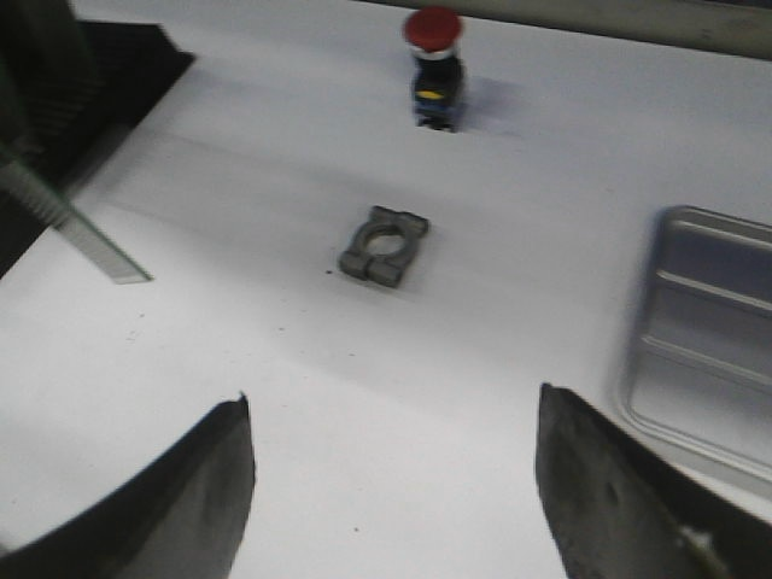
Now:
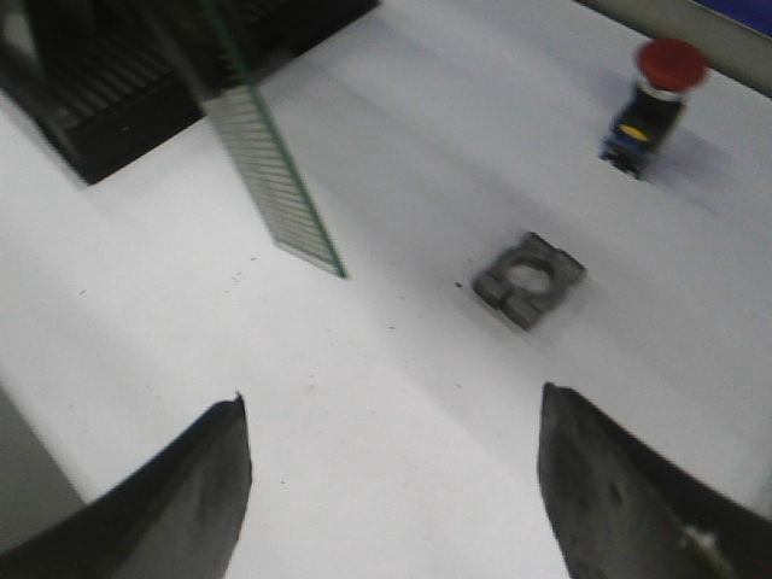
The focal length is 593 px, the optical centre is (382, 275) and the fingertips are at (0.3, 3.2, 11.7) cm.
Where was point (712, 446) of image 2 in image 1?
[579, 327]
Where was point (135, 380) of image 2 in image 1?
[67, 458]
